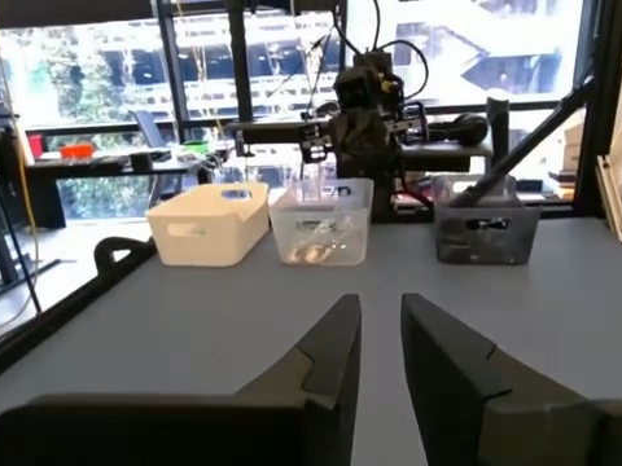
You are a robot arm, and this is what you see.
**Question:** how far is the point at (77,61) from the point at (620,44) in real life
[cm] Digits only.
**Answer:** 365

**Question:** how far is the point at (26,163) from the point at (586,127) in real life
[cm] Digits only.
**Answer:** 240

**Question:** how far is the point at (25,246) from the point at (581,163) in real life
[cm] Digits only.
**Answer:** 330

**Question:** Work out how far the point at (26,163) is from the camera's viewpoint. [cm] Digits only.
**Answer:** 217

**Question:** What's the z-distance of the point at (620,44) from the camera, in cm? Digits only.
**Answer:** 60

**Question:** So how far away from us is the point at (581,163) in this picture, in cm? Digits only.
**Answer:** 67

